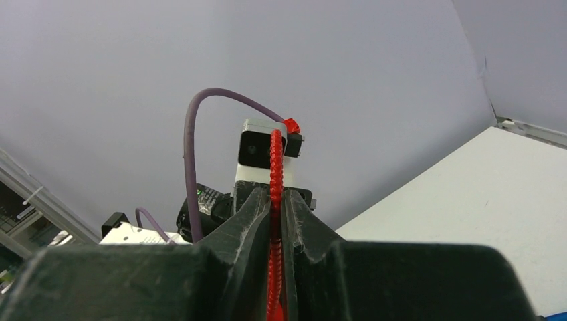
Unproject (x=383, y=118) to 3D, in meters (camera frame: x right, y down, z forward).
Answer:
(0.261, -0.105, 0.740)

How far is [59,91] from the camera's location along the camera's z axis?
0.607 metres

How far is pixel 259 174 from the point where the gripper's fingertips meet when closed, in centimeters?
13.5

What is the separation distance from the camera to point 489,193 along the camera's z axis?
60.5cm

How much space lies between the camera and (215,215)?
0.318m

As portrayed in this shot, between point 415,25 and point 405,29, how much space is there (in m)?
0.025

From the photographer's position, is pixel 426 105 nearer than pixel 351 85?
No

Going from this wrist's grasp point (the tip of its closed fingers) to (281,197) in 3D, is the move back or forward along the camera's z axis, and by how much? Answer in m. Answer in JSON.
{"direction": "back", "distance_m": 0.018}

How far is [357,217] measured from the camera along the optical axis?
0.787 metres

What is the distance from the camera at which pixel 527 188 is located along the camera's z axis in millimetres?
563

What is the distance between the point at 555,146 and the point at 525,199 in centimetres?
15.3

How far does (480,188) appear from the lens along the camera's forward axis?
62.6 centimetres

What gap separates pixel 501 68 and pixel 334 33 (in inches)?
15.53

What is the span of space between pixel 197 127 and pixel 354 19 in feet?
1.416

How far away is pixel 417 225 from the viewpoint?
651 millimetres

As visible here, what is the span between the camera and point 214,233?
0.090m

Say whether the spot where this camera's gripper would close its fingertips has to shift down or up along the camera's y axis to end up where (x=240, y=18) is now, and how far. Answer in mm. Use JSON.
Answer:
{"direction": "up", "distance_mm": 317}

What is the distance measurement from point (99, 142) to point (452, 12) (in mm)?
868

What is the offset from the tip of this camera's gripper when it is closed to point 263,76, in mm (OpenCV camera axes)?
(-37, -208, 511)

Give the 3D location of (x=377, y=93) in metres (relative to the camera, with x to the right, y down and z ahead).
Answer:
(0.237, -0.163, 0.714)

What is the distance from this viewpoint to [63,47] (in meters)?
0.579

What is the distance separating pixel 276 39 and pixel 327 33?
4.61 inches

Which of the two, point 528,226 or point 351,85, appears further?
point 351,85

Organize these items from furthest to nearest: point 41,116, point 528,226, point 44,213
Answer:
point 44,213
point 41,116
point 528,226

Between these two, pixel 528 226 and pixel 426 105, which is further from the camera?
pixel 426 105

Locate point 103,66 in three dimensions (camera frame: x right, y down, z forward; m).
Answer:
(-0.372, -0.196, 0.602)

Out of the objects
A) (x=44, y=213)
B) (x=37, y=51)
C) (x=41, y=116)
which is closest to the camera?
(x=37, y=51)
